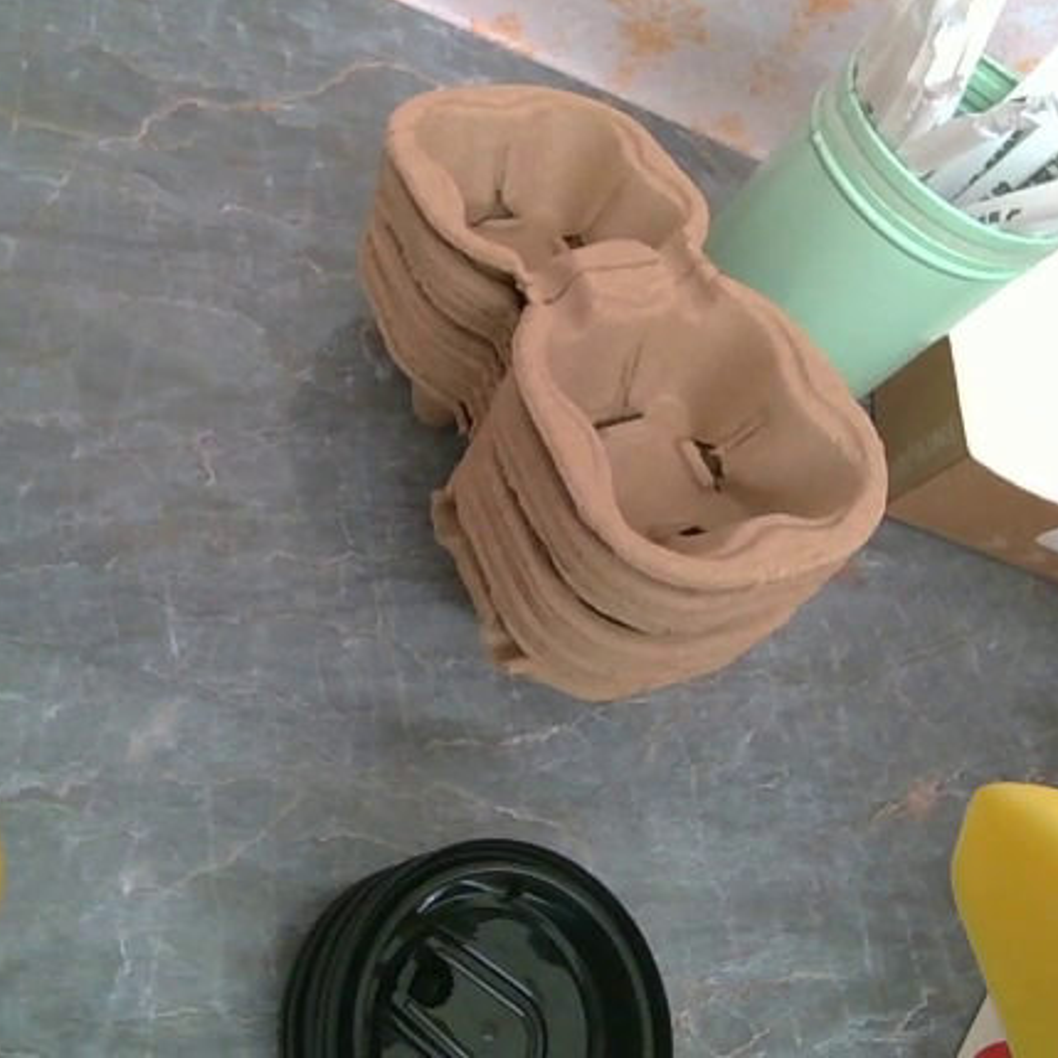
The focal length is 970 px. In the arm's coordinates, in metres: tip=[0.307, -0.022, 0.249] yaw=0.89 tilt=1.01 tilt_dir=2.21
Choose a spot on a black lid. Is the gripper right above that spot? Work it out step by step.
Black lid: at (482, 948)
Spot straight below the gripper: (194, 949)
Error right in the picture ≈ 0.072 m
Error up in the picture ≈ 0.000 m
Picture right, in the arm's axes = (cos(yaw), sin(yaw)) = (cos(0.89), sin(0.89)) = (0.629, 0.777)
Picture up, in the arm's axes = (-sin(yaw), cos(yaw)) = (-0.777, 0.629)
Move = error right × picture right + error up × picture up = 0.072 × (0.629, 0.777) + 0.000 × (-0.777, 0.629) = (0.045, 0.056) m
Target = tip + move = (0.307, -0.022) + (0.045, 0.056) = (0.352, 0.034) m
Distance to move = √(0.045² + 0.056²) = 0.072 m
Lined up (within 0.02 m)? 0.072 ≥ 0.02, so no
